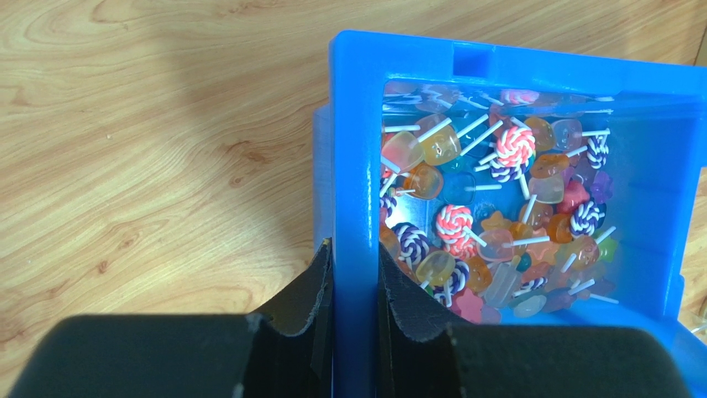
Question: Where along the depth axis is point (174, 257), counting from the camera (centimetres)? Tell me briefly.
Answer: It's 22.7 centimetres away.

Question: depth of point (460, 193)
Give it in centimetres. Tell me briefly.
Answer: Depth: 22.5 centimetres.

Question: How far from the camera would you say point (376, 279) is (centimetres)? Tell me briefly.
Answer: About 10.4 centimetres.

Question: Say how far point (79, 152) is from the candies at (490, 216). Give it in centimetres. Tell me briefly.
Answer: That's roughly 24.5 centimetres.

Question: Estimate how far from the lens the candies at (490, 216) is. Give it in centimetres. Tell me briefly.
Answer: Around 23.3 centimetres.

Question: How far does point (356, 314) lie from the point of view of this shot (centimetres)? Tell me briefly.
Answer: 10.5 centimetres from the camera.

